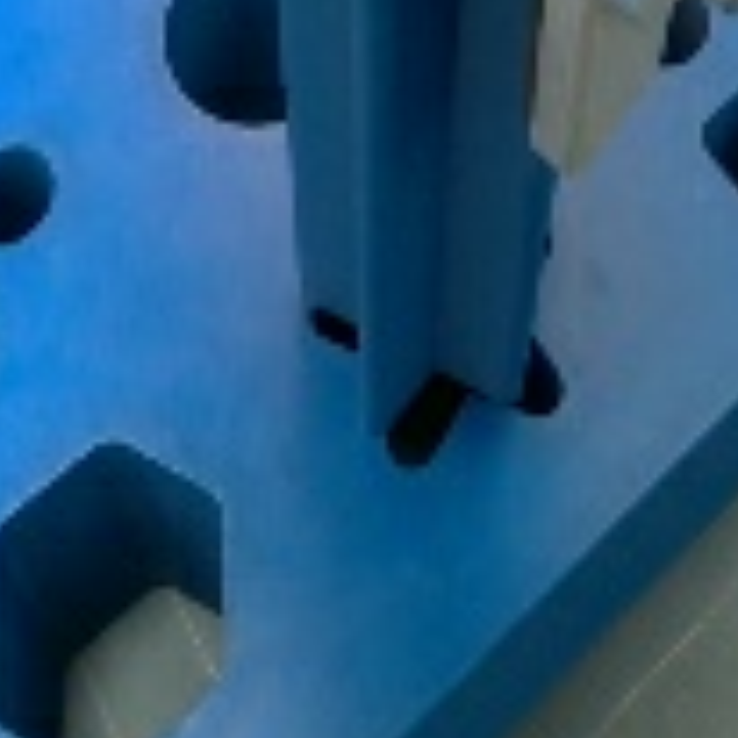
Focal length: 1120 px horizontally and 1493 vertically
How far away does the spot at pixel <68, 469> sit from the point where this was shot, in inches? Roughly 7.7 inches.
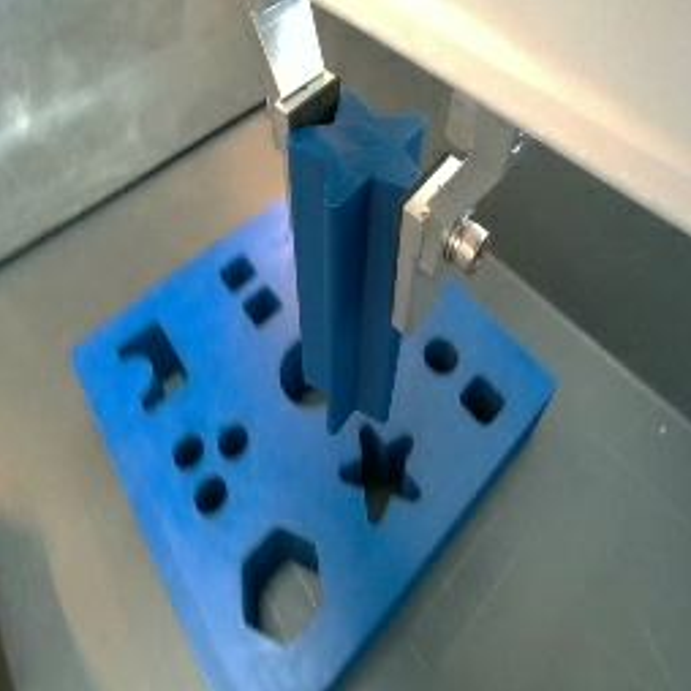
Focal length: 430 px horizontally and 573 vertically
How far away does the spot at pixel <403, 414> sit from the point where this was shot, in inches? Roughly 10.0 inches.
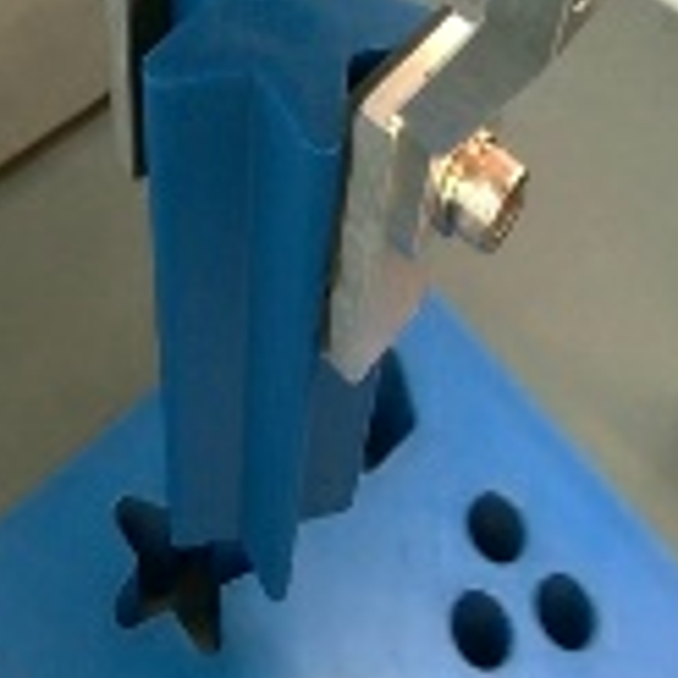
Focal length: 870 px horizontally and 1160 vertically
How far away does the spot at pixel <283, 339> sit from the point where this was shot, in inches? Roughly 5.6 inches.
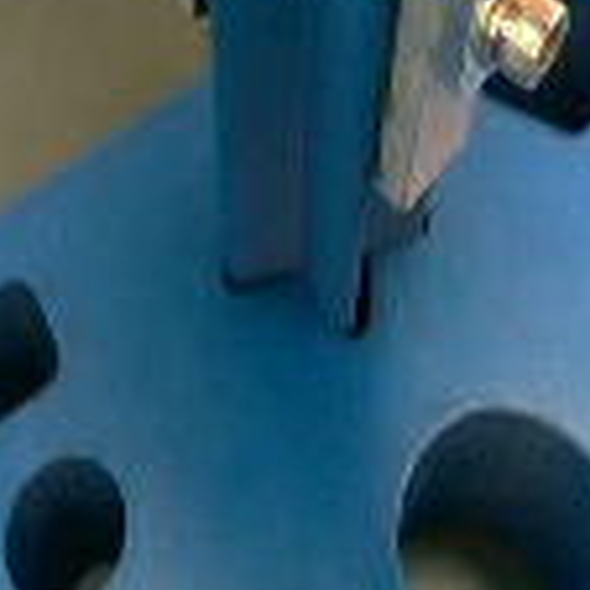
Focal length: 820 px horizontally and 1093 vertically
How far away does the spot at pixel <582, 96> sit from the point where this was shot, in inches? Roughly 9.2 inches.
